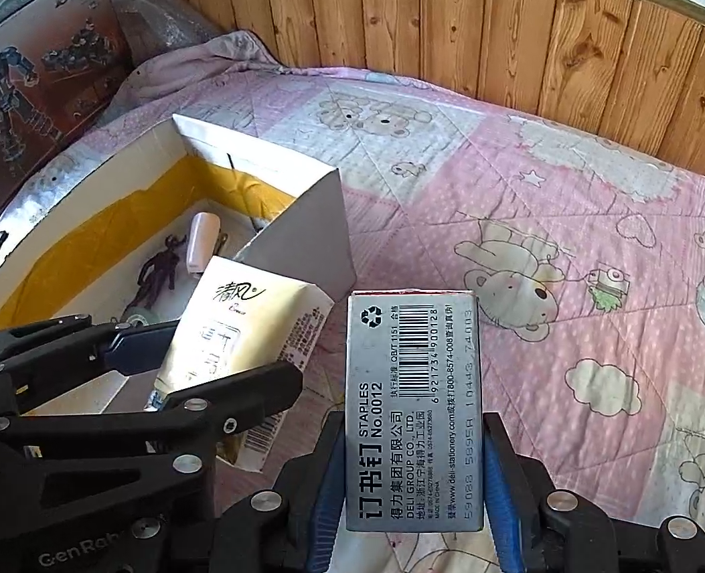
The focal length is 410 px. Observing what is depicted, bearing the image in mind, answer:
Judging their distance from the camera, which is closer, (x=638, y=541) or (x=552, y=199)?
(x=638, y=541)

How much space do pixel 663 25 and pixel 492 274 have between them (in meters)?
0.38

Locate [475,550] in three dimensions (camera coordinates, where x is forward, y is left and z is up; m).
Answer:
(0.197, -0.067, -0.155)

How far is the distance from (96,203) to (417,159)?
13.68 inches

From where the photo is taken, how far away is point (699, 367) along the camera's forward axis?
213mm

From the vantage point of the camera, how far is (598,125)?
0.45m

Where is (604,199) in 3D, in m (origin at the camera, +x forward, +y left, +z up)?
(0.337, -0.239, 0.088)

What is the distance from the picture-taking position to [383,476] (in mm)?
99

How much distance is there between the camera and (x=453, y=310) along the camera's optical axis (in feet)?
0.36

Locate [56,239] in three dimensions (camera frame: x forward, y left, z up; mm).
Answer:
(327, 295, 48)

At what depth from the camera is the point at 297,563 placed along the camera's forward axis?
6.1cm

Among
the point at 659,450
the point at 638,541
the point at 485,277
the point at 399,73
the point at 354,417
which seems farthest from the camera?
the point at 399,73

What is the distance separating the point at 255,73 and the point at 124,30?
1.118 ft

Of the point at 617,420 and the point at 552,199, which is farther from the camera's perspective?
the point at 552,199

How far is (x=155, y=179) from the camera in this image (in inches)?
15.34

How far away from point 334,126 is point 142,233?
0.926ft

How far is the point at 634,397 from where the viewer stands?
0.724ft

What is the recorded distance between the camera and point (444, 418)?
10.2cm

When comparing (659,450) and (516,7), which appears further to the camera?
(516,7)

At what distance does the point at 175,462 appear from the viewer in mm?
84

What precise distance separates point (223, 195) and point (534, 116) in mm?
385

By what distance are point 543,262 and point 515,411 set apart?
0.13m

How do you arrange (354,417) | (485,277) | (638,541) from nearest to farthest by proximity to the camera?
(638,541) → (354,417) → (485,277)
